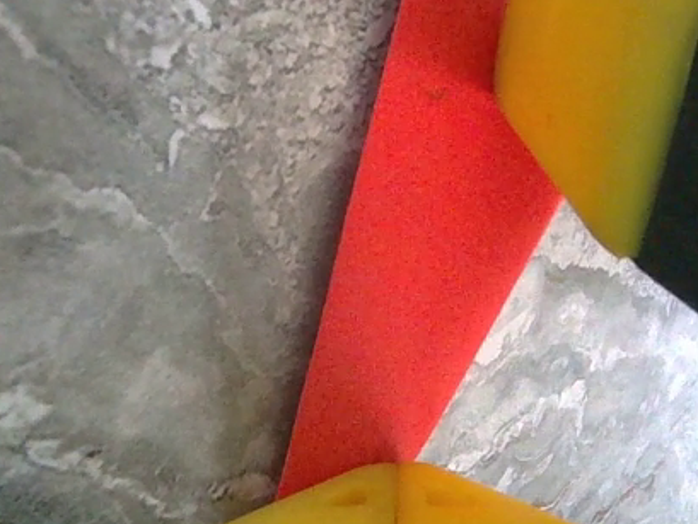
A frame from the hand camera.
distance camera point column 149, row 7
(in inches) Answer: 2.4 in
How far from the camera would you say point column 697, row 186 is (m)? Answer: 0.055 m
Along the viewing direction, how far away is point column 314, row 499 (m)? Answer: 0.079 m
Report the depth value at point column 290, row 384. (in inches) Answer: 3.4 in
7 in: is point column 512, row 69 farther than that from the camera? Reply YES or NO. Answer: NO
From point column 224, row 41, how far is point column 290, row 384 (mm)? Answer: 42 mm
